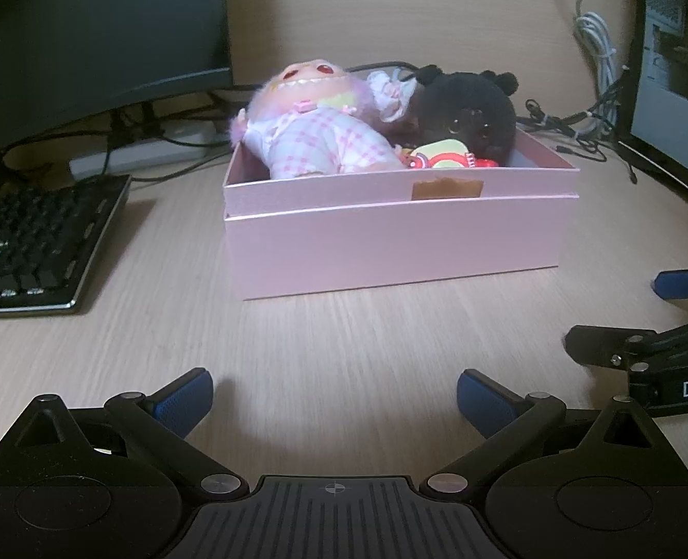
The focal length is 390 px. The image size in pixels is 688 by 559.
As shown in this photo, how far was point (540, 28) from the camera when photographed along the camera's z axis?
1.234 ft

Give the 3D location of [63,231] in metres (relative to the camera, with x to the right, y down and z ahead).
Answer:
(-0.207, -0.035, 0.229)

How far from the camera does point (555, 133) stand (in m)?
0.452

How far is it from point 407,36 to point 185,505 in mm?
462

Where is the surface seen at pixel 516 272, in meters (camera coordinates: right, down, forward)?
(0.123, -0.005, 0.256)

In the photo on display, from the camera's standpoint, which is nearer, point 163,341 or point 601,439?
point 601,439

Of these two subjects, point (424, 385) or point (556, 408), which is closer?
point (556, 408)

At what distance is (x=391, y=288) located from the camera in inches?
9.80

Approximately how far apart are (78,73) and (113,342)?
0.717 feet

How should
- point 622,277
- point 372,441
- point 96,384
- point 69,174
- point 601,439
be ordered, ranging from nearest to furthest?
point 601,439
point 372,441
point 96,384
point 622,277
point 69,174

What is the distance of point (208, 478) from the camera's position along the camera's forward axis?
0.062 m

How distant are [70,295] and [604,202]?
0.481 m

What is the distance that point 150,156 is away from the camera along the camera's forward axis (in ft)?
1.272

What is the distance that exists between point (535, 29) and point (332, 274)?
1.428 ft

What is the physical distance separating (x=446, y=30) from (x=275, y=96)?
26.3 cm

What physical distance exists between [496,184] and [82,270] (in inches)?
10.83

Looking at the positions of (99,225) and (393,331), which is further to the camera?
(99,225)

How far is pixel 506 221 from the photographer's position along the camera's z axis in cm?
22.4

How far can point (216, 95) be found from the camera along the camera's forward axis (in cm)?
38.4

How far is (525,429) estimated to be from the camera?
0.252 feet

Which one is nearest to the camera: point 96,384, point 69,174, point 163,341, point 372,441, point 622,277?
point 372,441

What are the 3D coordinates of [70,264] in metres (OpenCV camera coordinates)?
(-0.195, -0.010, 0.226)

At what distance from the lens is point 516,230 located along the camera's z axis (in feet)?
0.754
